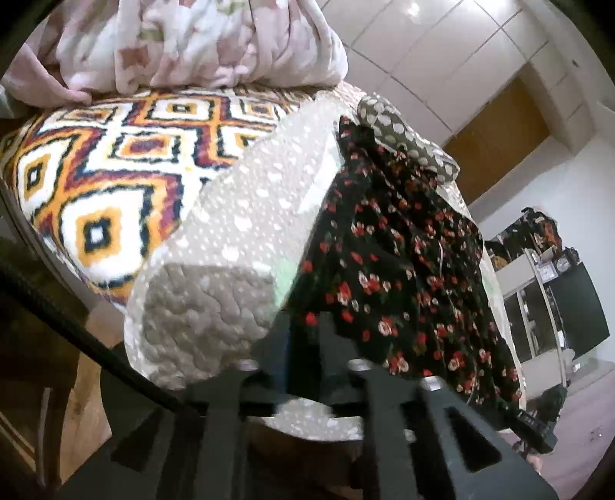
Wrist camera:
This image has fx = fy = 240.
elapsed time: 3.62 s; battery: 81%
Operator: Say the depth of the quilted bedspread at (x=134, y=144). [inches] Return JSON.
Robot: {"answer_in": 7.3}
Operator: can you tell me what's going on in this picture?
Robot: a tilted view of a bedroom shows a black floral garment laid out on a light spotted bed cover, with a patterned blanket and a bunched pink floral one nearby and dark gripper parts in front.
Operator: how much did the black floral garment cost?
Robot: can't tell from a photo.
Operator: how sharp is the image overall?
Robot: it's a bit soft, and the gripper parts up close look blurry.
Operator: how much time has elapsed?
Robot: 3.62 s have elapsed.
